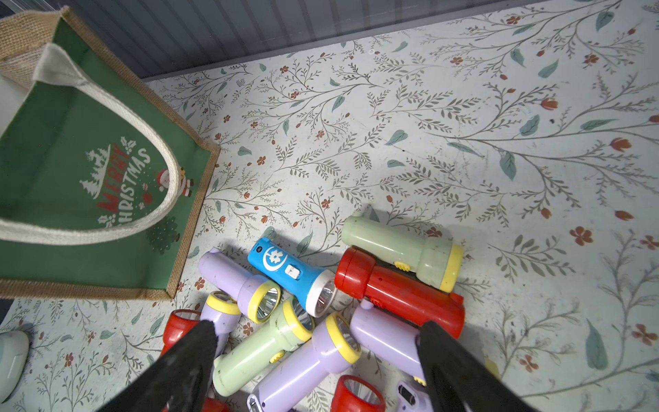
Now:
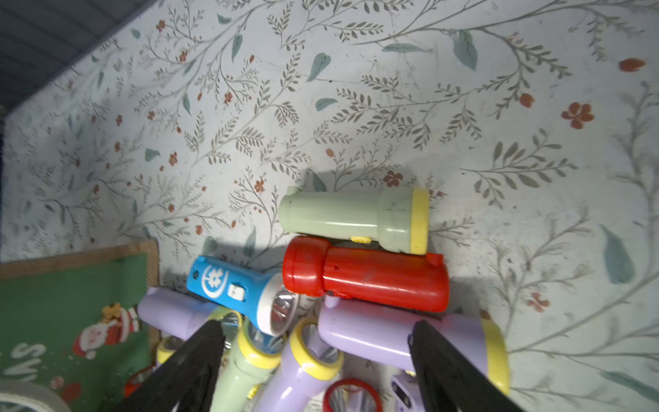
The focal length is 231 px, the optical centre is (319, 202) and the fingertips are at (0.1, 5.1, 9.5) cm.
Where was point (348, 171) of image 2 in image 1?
[400, 217]
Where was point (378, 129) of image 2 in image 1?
[431, 195]
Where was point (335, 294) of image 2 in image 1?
[371, 300]
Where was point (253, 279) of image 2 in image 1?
[307, 267]
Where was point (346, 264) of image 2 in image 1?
[387, 280]
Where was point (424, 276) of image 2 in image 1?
[446, 308]
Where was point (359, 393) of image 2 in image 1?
[367, 390]
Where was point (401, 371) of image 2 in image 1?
[409, 377]
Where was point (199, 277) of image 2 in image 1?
[262, 252]
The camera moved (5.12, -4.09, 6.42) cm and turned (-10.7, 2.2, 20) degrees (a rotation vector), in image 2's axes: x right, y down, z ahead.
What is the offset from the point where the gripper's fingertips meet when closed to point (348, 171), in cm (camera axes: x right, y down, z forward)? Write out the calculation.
Match in image 1: (400, 217)
Lens distortion: small
Corrected for the turn = (400, 217) rotated by (10.7, -2.2, -20) degrees = (384, 147)
Parallax in x = 384 - 348 = 36 px
Pixels from centre = 384 - 319 = 65 px
Depth = (focal length * move right - pixels from centre * move ahead) / parallax = (231 * 5.12 - 65 * 6.42) / 36 = (1182.72 - 417.3) / 36 = 765.42 / 36 = 21.3 cm
Right of the camera ≈ 2.7 cm
Down from the camera ≈ -2.6 cm
From the fingertips = (right, down, depth) - fingertips = (2.7, -2.6, 21.3) - (0.1, 5.1, 9.5) = (2.6, -7.7, 11.8) cm
Is that point where the fingertips would close? no
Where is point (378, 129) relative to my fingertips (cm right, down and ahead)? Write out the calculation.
Match in image 1: (431, 195)
Lens distortion: small
Corrected for the turn = (431, 195) rotated by (10.7, -2.2, -20) degrees = (408, 115)
Parallax in x = 408 - 378 = 30 px
Pixels from centre = 408 - 319 = 89 px
Depth = (focal length * move right - pixels from centre * move ahead) / parallax = (231 * 5.12 - 89 * 6.42) / 30 = (1182.72 - 571.38) / 30 = 611.34 / 30 = 20.4 cm
Right of the camera ≈ 5.2 cm
Down from the camera ≈ -6.0 cm
From the fingertips = (right, down, depth) - fingertips = (5.2, -6.0, 20.4) - (0.1, 5.1, 9.5) = (5.1, -11.1, 10.9) cm
Is that point where the fingertips would close? no
